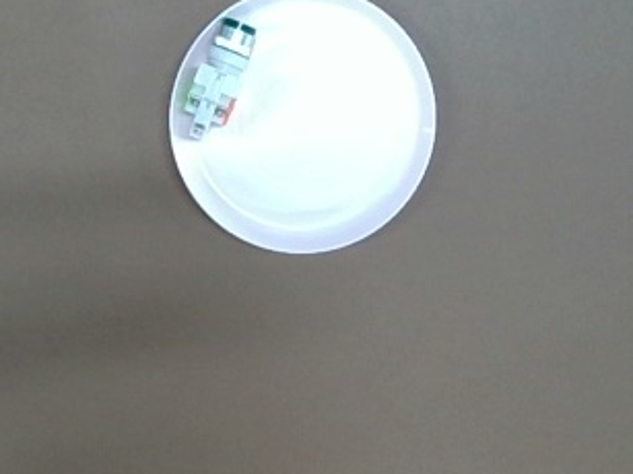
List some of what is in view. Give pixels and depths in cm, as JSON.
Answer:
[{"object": "pink plate", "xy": [343, 190], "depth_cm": 58.0}]

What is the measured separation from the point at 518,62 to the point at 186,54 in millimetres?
233

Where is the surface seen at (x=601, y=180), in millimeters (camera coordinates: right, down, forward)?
(204, -41, 589)

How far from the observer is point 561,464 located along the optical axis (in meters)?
0.629

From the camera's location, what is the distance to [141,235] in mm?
577

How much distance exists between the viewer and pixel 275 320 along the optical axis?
0.594m

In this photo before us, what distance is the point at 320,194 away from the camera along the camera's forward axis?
580mm

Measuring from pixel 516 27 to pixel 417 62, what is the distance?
76 mm

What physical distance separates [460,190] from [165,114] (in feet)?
0.717

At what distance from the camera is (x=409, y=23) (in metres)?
0.561

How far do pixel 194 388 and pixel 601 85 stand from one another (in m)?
0.368

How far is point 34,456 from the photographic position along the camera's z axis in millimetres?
602

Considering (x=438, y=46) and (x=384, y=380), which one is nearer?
(x=438, y=46)

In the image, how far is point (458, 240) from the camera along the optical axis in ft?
1.941

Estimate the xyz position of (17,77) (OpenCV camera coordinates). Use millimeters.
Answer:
(-211, -113, 550)

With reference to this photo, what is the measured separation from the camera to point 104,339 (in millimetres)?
589
